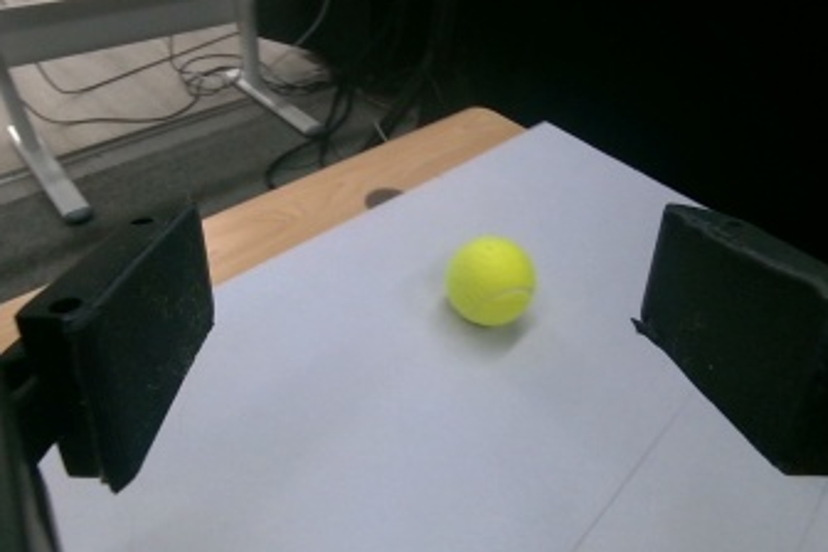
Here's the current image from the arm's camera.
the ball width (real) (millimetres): 65
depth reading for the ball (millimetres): 374
